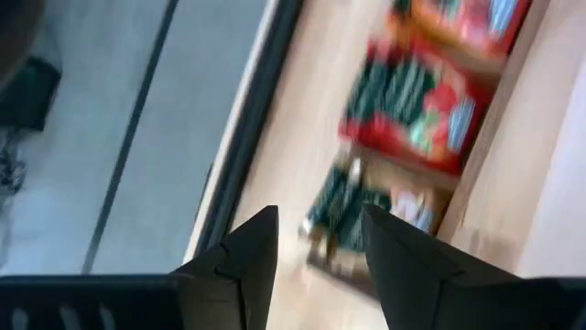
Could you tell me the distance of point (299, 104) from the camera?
0.920 feet

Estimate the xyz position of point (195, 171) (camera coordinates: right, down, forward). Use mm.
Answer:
(-490, 17, 1462)

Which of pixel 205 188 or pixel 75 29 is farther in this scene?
pixel 75 29

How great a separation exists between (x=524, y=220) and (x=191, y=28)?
5.802 ft

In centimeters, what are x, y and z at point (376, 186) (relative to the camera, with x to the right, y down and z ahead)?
(5.0, 1.1, 18.2)

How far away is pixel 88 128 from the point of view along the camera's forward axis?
74.01 inches

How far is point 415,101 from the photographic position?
6.93 inches

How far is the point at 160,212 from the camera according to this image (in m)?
1.535

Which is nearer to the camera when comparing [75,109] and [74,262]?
[74,262]

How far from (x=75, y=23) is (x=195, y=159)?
5.341ft

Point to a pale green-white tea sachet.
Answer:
(362, 215)

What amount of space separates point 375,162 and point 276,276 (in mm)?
146

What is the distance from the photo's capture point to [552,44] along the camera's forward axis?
202 mm

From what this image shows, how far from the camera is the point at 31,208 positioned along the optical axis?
2.032m

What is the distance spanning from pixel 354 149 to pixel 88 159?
2.121 metres

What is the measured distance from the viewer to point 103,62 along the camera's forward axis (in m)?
1.915

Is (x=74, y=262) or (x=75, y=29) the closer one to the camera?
(x=74, y=262)

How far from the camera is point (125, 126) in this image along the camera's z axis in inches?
68.32
